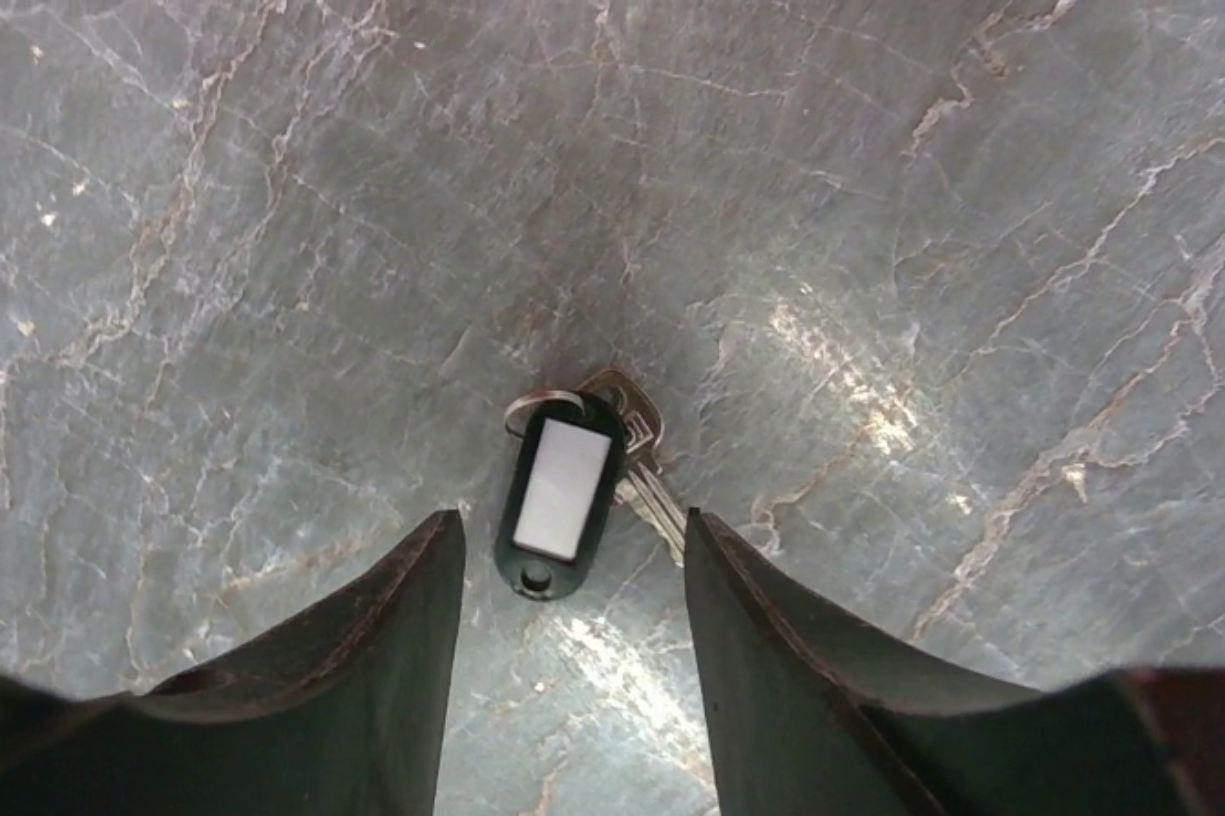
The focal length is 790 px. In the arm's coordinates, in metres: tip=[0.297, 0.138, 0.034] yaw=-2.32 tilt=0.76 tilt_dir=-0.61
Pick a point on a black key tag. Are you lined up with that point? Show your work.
Black key tag: at (574, 437)
Where the gripper would land, going straight down: (588, 507)
Gap right in the picture ~ -0.003 m
Gap up in the picture ~ 0.015 m
Picture right, in the arm's axes = (cos(yaw), sin(yaw)) = (cos(-2.32), sin(-2.32)) = (-0.681, -0.732)
Picture up, in the arm's axes = (-sin(yaw), cos(yaw)) = (0.732, -0.681)
Move = gap right * picture right + gap up * picture up = -0.003 * (-0.681, -0.732) + 0.015 * (0.732, -0.681) = (0.013, -0.008) m
Target = tip + move = (0.297, 0.138) + (0.013, -0.008) = (0.310, 0.130) m
Length of the move = sqrt(0.013**2 + (-0.008)**2) = 0.015 m
Lined up (within 0.02 m)? 0.015 < 0.02, so yes
